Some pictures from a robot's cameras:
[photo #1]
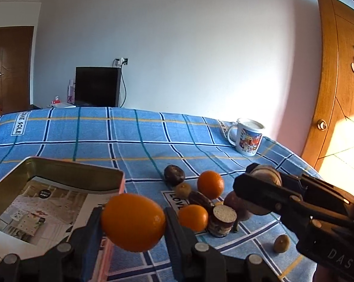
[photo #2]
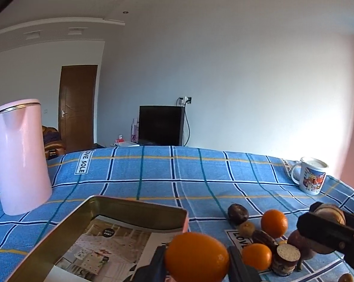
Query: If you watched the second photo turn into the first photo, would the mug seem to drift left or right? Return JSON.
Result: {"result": "left"}
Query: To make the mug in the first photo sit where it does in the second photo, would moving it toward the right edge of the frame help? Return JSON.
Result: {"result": "yes"}
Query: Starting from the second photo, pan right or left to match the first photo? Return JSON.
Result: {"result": "right"}
